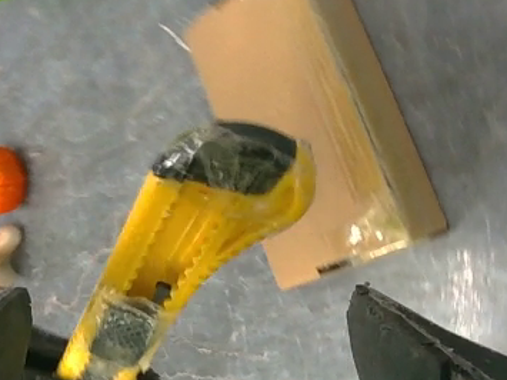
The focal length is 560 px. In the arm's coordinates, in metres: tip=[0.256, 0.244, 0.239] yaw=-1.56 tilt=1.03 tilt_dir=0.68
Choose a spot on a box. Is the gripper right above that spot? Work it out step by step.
Box: pixel (286, 60)
Where the gripper would land: (187, 302)
Error right in the picture ≈ -0.091 m, after correcting for the viewing angle (in raw pixels, the point is right of the landing spot)
Error up in the picture ≈ 0.092 m
Picture right, in the arm's axes = (cos(yaw), sin(yaw)) = (cos(-1.56), sin(-1.56)) = (0.011, -1.000)
Picture up, in the arm's axes = (-sin(yaw), cos(yaw)) = (1.000, 0.011)
Move = error right × picture right + error up × picture up = -0.091 × (0.011, -1.000) + 0.092 × (1.000, 0.011) = (0.091, 0.092) m
Goal = tip + move = (0.256, 0.244) + (0.091, 0.092) = (0.347, 0.336) m
Length of the move = √(0.091² + 0.092²) = 0.129 m
Lined up (within 0.02 m)? 0.129 ≥ 0.02, so no
